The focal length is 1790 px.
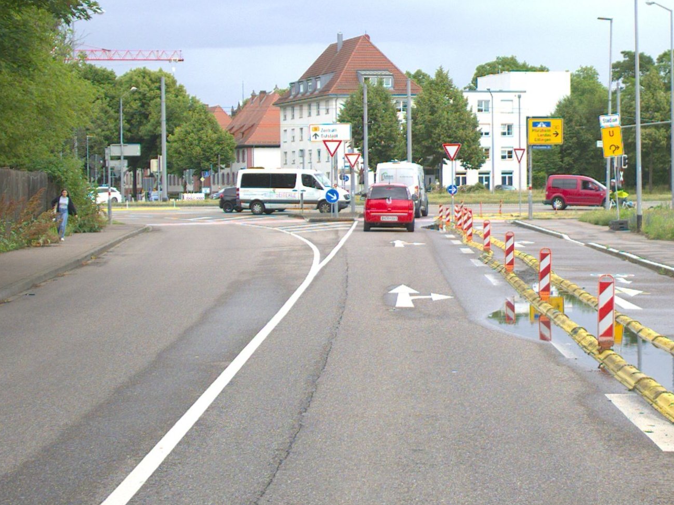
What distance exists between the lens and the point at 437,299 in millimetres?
22025

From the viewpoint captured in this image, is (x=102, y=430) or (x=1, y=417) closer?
(x=102, y=430)

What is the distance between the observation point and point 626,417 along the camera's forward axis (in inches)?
446

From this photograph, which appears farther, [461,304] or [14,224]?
[14,224]

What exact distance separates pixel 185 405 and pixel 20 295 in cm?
1242

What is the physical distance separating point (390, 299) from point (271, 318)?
10.0 ft

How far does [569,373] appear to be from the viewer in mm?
14027

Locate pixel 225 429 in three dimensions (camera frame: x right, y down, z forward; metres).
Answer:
(-0.66, 1.05, 10.67)

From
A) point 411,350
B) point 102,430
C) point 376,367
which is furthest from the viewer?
point 411,350

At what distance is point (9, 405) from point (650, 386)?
183 inches

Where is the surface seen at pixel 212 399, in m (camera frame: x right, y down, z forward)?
(-0.85, 1.00, 12.31)

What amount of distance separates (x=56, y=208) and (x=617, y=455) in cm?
4075

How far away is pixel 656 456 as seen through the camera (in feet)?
32.2

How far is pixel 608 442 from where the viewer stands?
10246 millimetres

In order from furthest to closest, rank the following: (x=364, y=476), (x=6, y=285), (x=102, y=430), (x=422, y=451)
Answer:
(x=6, y=285) → (x=102, y=430) → (x=422, y=451) → (x=364, y=476)

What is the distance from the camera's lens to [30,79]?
101ft

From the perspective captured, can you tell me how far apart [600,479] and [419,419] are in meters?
2.44

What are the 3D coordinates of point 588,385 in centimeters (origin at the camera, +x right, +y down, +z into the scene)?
(185, 98, 1312)

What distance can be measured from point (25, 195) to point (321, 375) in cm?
3143

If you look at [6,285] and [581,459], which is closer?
[581,459]

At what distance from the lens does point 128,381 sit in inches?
529

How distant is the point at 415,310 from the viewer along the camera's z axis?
20246 millimetres

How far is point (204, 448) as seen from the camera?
1000 centimetres
